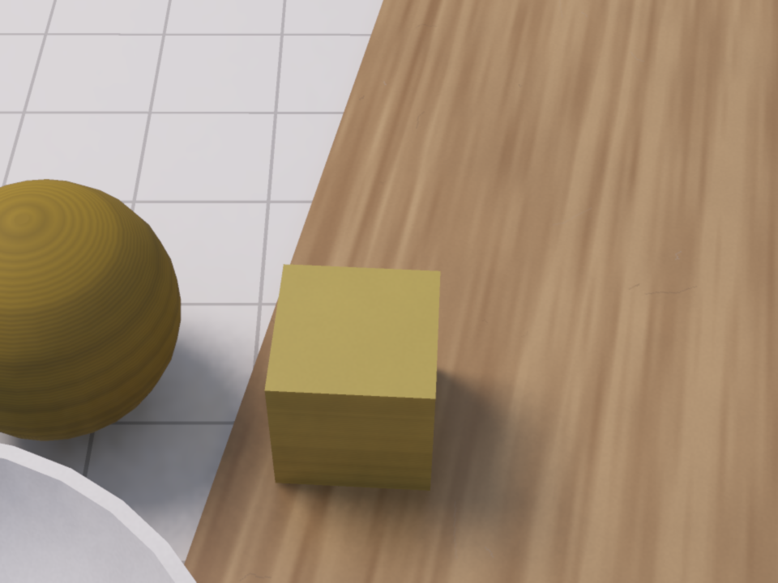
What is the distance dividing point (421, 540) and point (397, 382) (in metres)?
0.038

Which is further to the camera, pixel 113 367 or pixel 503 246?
pixel 503 246

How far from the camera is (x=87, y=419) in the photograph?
0.866 ft

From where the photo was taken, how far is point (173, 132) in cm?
35.6

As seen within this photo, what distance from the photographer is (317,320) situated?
264 millimetres

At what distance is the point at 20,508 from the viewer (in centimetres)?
24.1

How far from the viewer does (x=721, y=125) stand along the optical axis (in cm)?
35.6

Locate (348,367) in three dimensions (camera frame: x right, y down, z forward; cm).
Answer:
(-0.8, 1.5, 25.6)

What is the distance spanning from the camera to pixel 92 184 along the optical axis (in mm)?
342

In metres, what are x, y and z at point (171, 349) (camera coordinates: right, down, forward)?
(-0.047, 0.013, 0.274)

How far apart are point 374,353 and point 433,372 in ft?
0.043

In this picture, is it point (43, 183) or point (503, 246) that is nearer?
point (43, 183)

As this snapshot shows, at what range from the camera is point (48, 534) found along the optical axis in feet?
0.788

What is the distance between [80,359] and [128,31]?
16.3 cm

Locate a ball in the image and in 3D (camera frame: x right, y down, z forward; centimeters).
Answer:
[79, 309], at (-6.1, 0.4, 25.1)

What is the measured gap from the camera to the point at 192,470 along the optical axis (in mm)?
283

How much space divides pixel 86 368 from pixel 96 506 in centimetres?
3.4

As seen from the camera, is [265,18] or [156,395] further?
[265,18]
